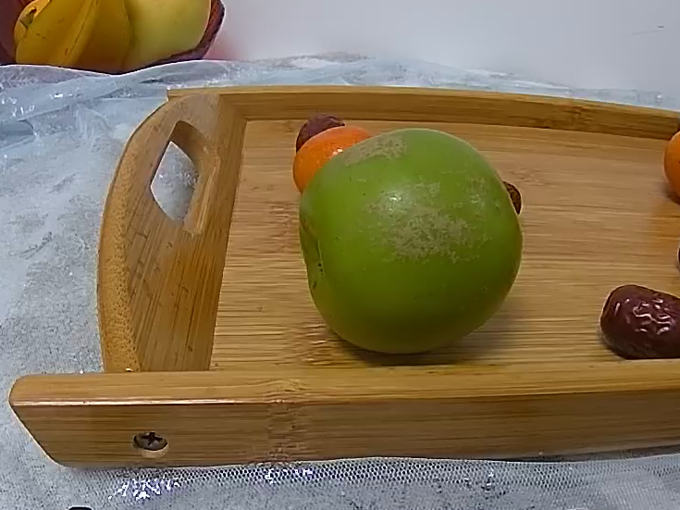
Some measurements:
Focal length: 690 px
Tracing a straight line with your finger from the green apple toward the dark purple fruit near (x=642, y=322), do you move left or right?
right
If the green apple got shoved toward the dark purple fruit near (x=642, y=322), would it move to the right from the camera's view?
yes
